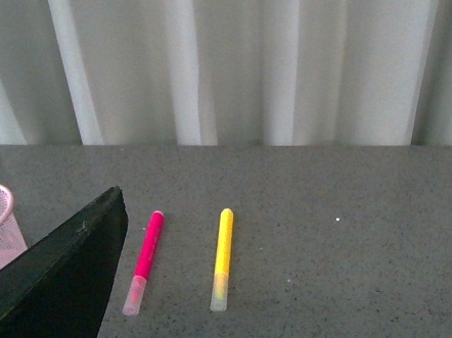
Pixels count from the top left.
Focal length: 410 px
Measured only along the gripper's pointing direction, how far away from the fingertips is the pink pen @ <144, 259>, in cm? 22.1
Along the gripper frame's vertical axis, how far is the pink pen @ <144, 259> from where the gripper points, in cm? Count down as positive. 28.9
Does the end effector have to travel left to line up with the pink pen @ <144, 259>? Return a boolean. true
